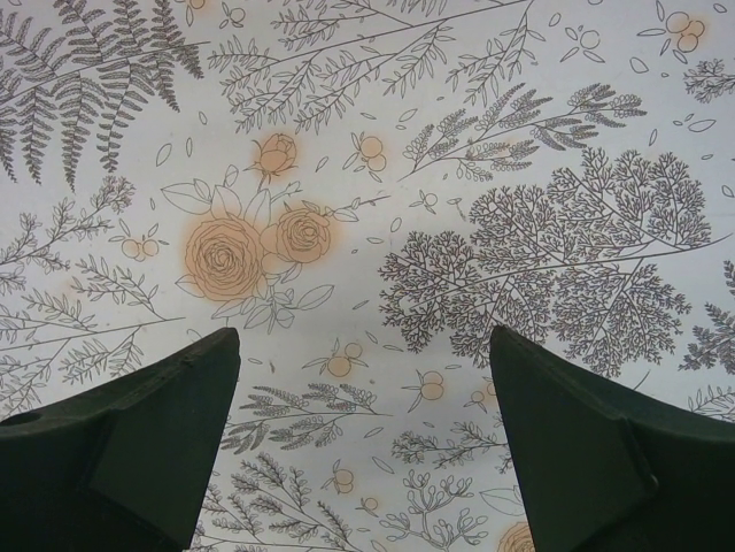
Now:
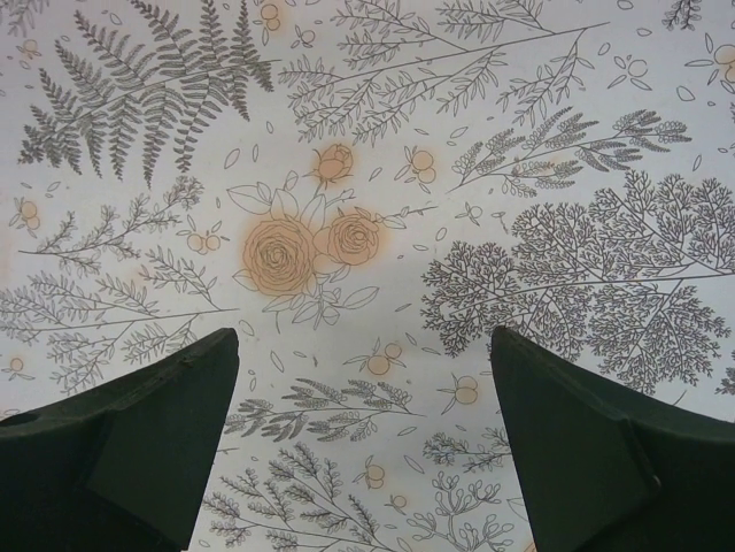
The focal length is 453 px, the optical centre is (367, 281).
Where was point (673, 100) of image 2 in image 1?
[627, 72]
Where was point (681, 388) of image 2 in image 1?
[645, 367]
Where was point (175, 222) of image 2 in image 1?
[106, 228]
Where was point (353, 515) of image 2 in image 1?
[324, 522]
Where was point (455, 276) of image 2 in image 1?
[413, 268]
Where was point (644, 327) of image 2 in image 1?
[608, 308]
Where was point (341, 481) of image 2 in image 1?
[309, 488]
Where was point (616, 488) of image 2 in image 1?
on the gripper
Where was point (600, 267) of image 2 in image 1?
[561, 250]
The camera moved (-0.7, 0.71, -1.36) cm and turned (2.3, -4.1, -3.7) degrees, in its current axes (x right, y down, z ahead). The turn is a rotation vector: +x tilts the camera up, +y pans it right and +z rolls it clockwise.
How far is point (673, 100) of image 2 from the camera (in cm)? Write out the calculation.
In image 1: (627, 72)
Lens distortion: small
With the camera's turn undone = (627, 72) rotated by (-2.3, 4.1, 3.7) degrees = (680, 103)
Disparity in x = 680 - 673 = 7 px, too small to triangulate
Estimated depth: about 20.5 cm
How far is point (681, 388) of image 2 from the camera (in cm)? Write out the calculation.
In image 1: (645, 367)
Lens distortion: small
With the camera's turn undone = (645, 367) rotated by (-2.3, 4.1, 3.7) degrees = (687, 411)
Disparity in y = 411 - 388 = 23 px
Pixels from centre = 411 - 281 = 130 px
Depth = (focal length * move down - pixels from centre * move ahead) / disparity = (453 * 0.71 - 130 * (-1.36)) / 23 = (321.63 - (-176.8)) / 23 = 498.43 / 23 = 21.7 cm
